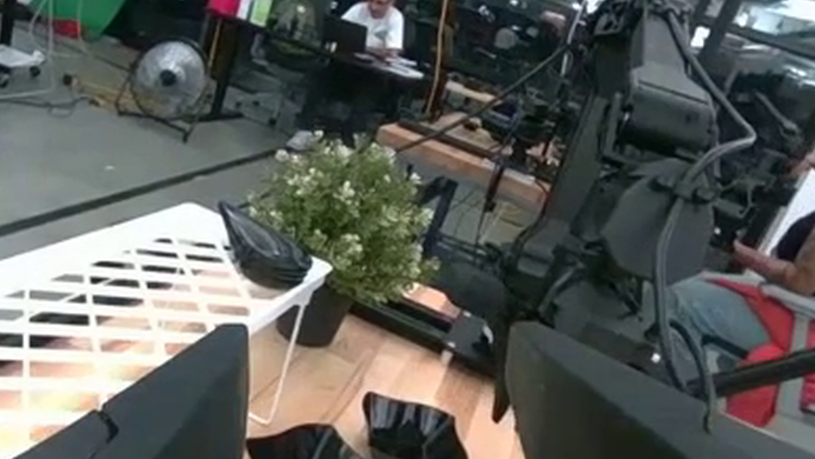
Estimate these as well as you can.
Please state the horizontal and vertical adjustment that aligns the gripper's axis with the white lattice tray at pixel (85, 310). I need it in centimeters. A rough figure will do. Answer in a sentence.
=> To line the gripper up with the white lattice tray at pixel (85, 310) in its own frame, it should move 14 centimetres left and 11 centimetres down.
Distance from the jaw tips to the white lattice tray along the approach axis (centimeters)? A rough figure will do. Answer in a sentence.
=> The along-axis distance from the fingertips to the white lattice tray works out to 25 centimetres.
